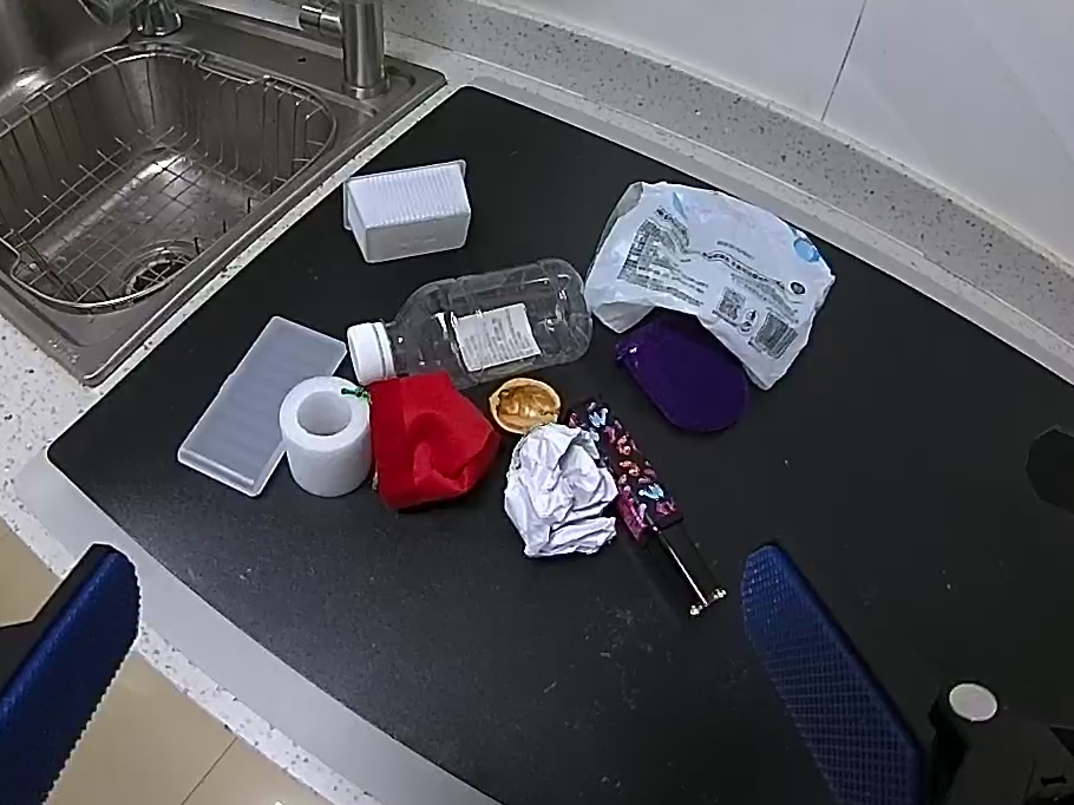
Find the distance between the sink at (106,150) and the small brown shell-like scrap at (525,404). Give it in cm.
Looks like 55.5 centimeters.

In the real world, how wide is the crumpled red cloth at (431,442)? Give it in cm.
Around 6.0 centimeters across.

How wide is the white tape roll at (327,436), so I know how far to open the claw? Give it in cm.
About 4.1 centimeters.

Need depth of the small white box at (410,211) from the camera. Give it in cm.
It's about 43.5 centimeters away.

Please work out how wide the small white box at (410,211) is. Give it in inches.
Maybe 3.0 inches.

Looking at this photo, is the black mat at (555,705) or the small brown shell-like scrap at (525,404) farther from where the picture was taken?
That's the small brown shell-like scrap.

